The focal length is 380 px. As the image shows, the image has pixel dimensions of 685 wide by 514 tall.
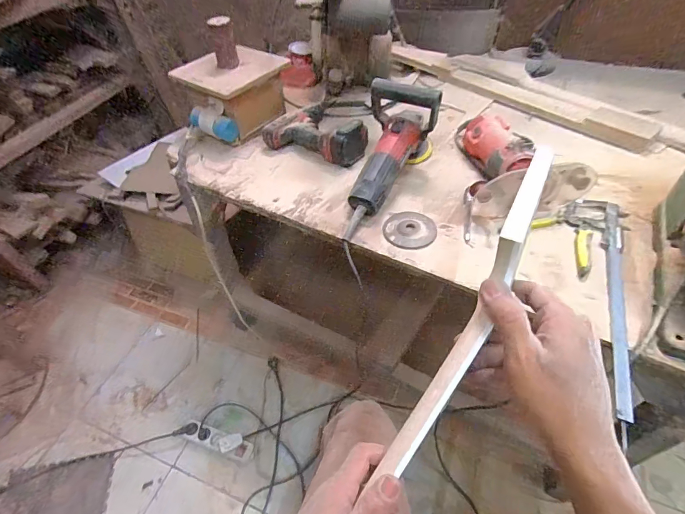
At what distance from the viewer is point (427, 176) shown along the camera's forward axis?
0.758 m

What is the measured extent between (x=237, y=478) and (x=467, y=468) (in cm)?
62.4

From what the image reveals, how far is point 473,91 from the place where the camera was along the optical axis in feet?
3.193

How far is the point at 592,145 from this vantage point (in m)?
0.804

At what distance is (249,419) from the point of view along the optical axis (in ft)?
3.602

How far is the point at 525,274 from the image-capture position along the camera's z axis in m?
0.596

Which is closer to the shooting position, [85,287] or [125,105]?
[85,287]

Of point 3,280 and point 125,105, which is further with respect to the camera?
point 125,105

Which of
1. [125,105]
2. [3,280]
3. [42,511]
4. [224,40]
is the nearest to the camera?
[224,40]

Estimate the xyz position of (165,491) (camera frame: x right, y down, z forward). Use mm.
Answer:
(-491, 653, 1008)

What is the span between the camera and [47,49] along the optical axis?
138.5 centimetres

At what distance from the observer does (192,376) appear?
1236 millimetres

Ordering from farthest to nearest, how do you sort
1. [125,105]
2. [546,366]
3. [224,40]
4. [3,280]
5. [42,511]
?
[125,105], [3,280], [42,511], [224,40], [546,366]

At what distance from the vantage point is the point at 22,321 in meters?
1.381

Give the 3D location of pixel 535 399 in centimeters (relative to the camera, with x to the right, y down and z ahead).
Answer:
(13.2, 9.8, 26.3)

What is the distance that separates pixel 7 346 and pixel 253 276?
98.8 cm

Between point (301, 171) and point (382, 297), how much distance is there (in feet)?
1.511

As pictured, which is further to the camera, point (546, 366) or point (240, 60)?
point (240, 60)

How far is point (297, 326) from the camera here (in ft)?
4.177

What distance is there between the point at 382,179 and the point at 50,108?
1.505 meters

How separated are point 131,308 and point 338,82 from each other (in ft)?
3.791

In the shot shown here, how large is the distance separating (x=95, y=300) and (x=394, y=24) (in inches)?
56.41

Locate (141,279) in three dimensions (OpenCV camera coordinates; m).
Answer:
(-0.836, 0.094, 1.546)
